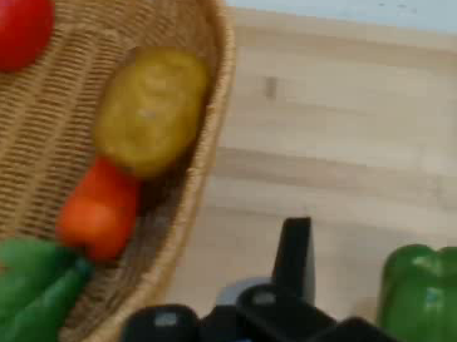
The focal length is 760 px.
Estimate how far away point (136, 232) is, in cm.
46.3
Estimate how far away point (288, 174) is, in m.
0.523
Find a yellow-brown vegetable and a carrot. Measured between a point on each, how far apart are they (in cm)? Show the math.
Yellow-brown vegetable: pixel (151, 109), depth ≈ 43.8 cm
Carrot: pixel (101, 212), depth ≈ 43.5 cm
Offset in the image plane ≈ 6.5 cm
Depth offset = 43.8 - 43.5 = 0.3 cm
Straight-line distance = √(offset in the image plane² + depth offset²) = √(6.5² + 0.3²) = 6.5 cm
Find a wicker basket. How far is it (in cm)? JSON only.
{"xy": [14, 150], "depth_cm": 50.9}
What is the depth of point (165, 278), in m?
0.390
